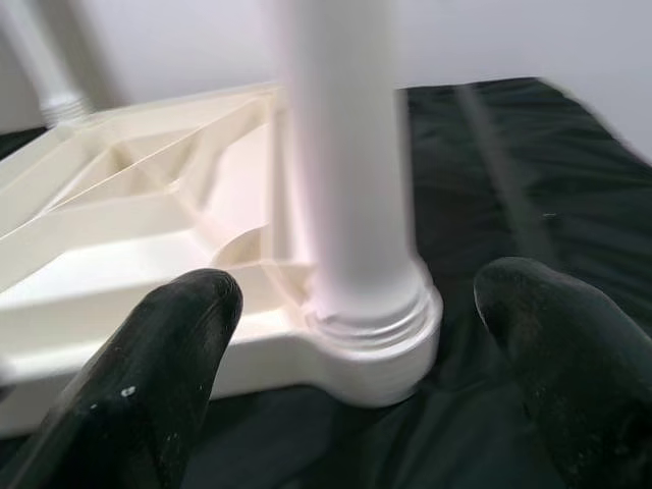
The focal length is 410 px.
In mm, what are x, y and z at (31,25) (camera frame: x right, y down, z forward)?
(-344, -247, 479)

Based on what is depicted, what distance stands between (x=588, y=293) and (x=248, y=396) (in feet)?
0.497

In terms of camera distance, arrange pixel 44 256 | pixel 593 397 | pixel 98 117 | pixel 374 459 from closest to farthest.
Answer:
pixel 593 397 < pixel 374 459 < pixel 44 256 < pixel 98 117

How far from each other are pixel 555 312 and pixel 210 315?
2.50 inches

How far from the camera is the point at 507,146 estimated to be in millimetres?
386

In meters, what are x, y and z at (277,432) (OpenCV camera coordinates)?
(-0.020, 0.080, 0.169)

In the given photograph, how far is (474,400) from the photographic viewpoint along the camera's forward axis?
0.554 ft

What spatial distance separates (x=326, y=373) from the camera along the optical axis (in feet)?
0.577

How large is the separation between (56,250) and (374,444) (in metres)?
0.273

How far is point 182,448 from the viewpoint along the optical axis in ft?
0.227

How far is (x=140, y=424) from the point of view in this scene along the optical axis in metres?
0.057

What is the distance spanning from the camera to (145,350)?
0.063 m

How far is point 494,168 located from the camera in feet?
1.162

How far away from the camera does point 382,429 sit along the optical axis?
0.540 feet

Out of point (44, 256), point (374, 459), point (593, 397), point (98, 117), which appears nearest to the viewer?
point (593, 397)

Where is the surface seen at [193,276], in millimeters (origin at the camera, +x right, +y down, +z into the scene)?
(-29, 8, 88)

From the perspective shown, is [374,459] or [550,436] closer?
[550,436]

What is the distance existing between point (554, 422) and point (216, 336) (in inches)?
2.54

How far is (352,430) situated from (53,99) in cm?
56.2

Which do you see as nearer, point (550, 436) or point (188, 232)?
point (550, 436)

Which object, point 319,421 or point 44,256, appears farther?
point 44,256

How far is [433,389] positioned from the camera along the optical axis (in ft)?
0.575

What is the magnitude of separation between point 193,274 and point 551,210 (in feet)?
0.933
